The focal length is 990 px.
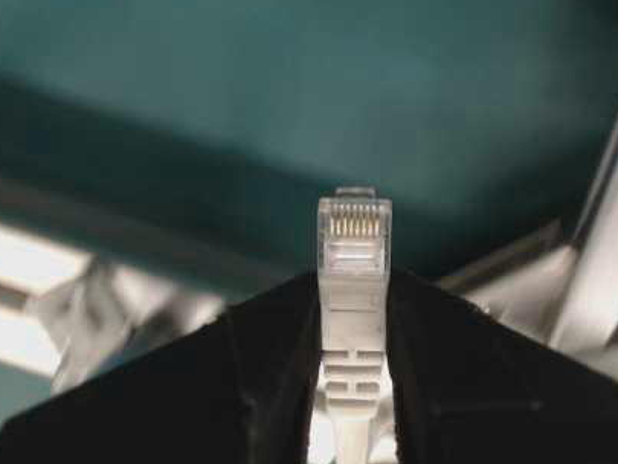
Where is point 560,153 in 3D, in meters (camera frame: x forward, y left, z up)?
(0.213, -0.054, 0.017)

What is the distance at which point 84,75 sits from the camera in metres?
0.23

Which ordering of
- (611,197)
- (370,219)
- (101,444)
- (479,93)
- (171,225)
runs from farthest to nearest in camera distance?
(171,225) > (479,93) > (611,197) > (370,219) > (101,444)

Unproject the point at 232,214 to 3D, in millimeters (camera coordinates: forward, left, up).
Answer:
(234, 18, 4)

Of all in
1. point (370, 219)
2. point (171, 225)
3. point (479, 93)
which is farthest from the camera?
point (171, 225)

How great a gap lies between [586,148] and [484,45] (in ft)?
0.10

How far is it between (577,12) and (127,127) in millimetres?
104

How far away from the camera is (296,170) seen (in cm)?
22.8

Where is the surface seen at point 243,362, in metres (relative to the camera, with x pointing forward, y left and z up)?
(0.103, 0.007, -0.014)

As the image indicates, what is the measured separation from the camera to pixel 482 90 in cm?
21.3

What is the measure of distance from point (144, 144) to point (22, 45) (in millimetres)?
36

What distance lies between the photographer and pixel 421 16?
0.21m

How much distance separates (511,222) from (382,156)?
3.2 cm

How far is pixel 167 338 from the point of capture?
0.21 metres

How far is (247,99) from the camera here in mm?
226

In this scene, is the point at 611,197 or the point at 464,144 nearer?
the point at 611,197

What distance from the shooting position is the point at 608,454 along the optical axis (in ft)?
0.27

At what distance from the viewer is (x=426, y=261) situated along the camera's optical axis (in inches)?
8.92

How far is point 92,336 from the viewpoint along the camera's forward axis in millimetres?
211

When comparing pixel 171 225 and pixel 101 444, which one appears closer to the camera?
pixel 101 444

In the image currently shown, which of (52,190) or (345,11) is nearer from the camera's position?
(345,11)

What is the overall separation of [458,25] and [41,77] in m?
0.10

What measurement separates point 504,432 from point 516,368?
0.055ft
